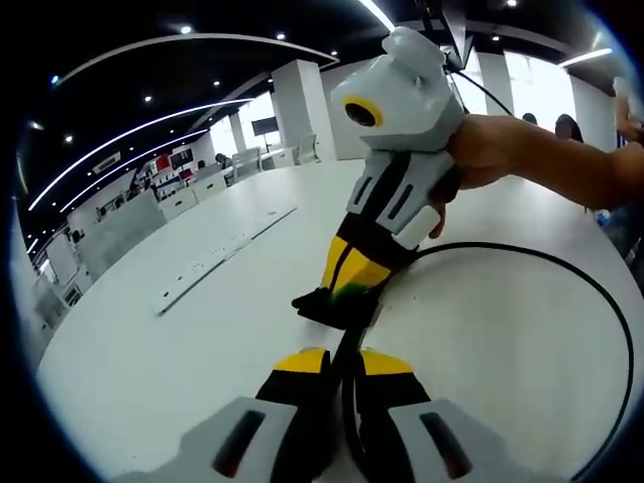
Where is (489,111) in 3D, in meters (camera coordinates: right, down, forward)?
(3.164, -2.595, 2.549)

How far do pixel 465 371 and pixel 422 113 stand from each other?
0.155 metres

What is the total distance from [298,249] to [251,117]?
257.57 inches

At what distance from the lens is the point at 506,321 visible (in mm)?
101

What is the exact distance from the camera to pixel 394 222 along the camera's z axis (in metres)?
0.129

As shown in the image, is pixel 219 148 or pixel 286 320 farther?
pixel 219 148

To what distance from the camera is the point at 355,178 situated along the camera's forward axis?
1.578ft

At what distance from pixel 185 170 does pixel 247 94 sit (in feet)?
9.050

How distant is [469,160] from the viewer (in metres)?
0.118

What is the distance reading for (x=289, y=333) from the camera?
149 mm

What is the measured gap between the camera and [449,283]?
15.1 centimetres

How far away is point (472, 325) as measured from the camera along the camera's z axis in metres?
0.111

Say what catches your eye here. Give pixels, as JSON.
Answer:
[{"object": "thin black charging cable", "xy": [564, 263]}]

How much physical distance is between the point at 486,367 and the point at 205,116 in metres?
7.420

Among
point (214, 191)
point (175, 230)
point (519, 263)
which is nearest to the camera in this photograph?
point (519, 263)

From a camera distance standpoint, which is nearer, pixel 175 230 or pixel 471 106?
pixel 175 230

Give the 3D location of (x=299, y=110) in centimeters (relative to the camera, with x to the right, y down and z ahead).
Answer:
(-50.0, -265.0, 369.2)

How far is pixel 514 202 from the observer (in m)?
0.238
